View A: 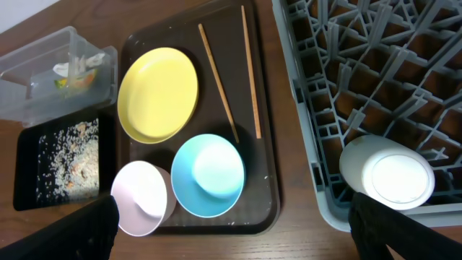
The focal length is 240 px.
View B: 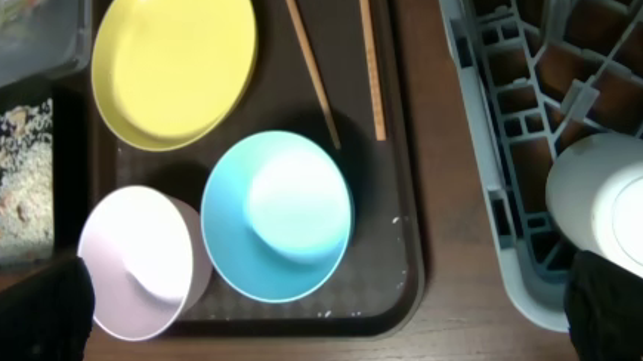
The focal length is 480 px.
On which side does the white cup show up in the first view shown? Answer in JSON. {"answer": "left"}
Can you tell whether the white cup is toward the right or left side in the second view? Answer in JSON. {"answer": "right"}
